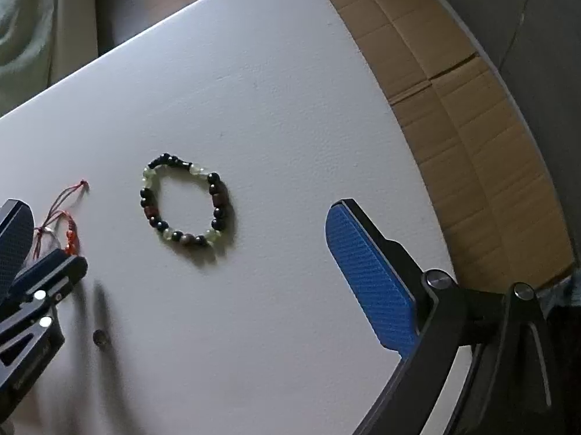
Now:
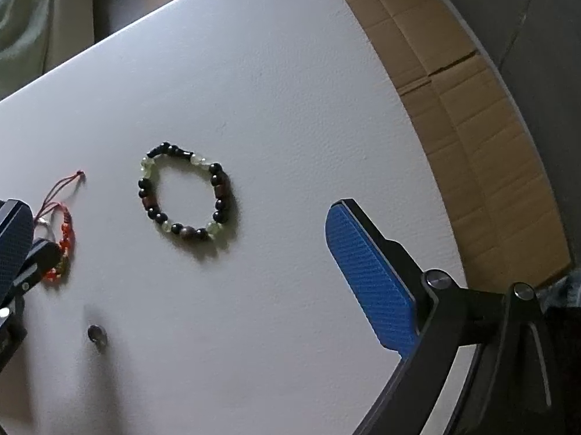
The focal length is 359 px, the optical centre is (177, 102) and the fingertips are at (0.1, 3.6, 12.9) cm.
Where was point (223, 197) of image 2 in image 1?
[221, 205]
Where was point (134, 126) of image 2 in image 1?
[137, 135]
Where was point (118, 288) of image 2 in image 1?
[121, 293]
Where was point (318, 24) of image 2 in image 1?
[311, 34]
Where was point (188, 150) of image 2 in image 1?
[187, 160]
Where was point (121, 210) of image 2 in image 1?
[124, 218]
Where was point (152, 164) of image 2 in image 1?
[153, 174]
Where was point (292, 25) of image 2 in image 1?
[287, 36]
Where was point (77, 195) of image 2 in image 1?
[81, 203]
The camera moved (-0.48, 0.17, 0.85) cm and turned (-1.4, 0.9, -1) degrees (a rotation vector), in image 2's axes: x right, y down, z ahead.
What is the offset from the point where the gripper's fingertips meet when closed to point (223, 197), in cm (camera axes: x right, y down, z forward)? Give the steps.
Match in image 1: (221, 205)
Lens distortion: small
Without the rotation = (221, 205) rotated by (1.4, -0.9, 1) degrees = (213, 196)
Shift in x = 213 − 223 = -10 px
Pixels from centre = 213 − 177 = 36 px
Depth = (focal length × move right − pixels from centre × move ahead) ÷ shift = (359 × (-0.48) − 36 × 0.85) ÷ (-10) = (-172.32 − 30.6) ÷ (-10) = -202.92 ÷ (-10) = 20.3 cm
Right of the camera ≈ 2.7 cm
Down from the camera ≈ 5.5 cm
Offset = (right, down, depth) − fingertips = (2.7, 5.5, 20.3) − (0.1, 3.6, 12.9) = (2.6, 1.9, 7.4) cm
Would closing now pinch that exact spot? no
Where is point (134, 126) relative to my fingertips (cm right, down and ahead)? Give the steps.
Match in image 1: (137, 135)
Lens distortion: small
Without the rotation = (137, 135) rotated by (1.4, -0.9, 1) degrees = (131, 125)
Shift in x = 131 − 134 = -3 px, too small to triangulate
Estimated depth ≈ 25.7 cm
Right of the camera = (x − centre x) × depth ÷ focal length = (134 − 177) × 25.7 ÷ 359 = -3.1 cm
Down from the camera = (y − centre y) × depth ÷ focal length = (126 − 102) × 25.7 ÷ 359 = 1.7 cm
Offset = (right, down, depth) − fingertips = (-3.1, 1.7, 25.7) − (0.1, 3.6, 12.9) = (-3.2, -1.9, 12.8) cm
Would closing now pinch that exact spot? no
